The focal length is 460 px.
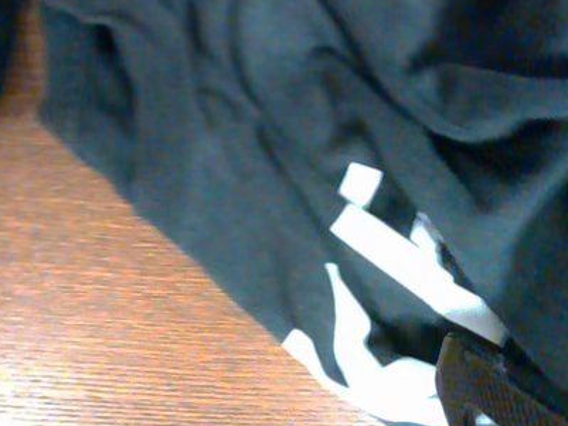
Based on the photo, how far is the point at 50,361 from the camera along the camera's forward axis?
0.610 ft

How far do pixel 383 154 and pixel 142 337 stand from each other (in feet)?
0.398

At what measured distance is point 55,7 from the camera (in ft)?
0.552

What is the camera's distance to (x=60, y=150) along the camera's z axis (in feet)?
0.605

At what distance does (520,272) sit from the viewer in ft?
0.546

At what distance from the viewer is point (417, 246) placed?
0.596ft

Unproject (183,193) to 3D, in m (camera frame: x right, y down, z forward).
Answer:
(-0.039, -0.008, 0.175)

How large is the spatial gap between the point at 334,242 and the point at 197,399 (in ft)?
0.289

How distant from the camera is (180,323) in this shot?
0.625 feet

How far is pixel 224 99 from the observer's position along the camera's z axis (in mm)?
173

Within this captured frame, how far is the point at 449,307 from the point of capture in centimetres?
18.5

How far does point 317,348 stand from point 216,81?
0.357 ft

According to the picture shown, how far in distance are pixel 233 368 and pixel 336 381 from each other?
4.4 centimetres

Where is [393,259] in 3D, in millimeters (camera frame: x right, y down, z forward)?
(40, 17, 180)

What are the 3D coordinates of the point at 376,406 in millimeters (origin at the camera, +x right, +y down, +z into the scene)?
(33, 72, 178)

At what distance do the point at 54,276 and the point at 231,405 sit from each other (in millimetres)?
92

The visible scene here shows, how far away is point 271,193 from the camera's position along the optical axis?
17.4 cm

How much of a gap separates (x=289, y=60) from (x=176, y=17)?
0.047 meters
